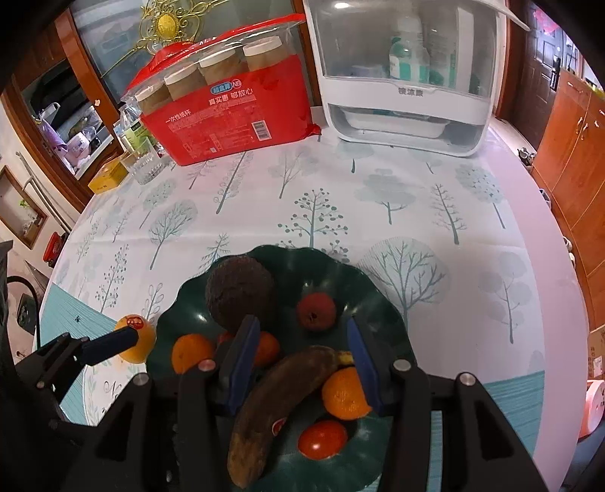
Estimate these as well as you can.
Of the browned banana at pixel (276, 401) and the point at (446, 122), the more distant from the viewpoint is the point at (446, 122).
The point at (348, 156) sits 12.2 inches from the camera.
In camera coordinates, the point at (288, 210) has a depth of 10.8 inches.
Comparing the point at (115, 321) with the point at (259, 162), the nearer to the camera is the point at (115, 321).
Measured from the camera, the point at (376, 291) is 7.1 inches away.
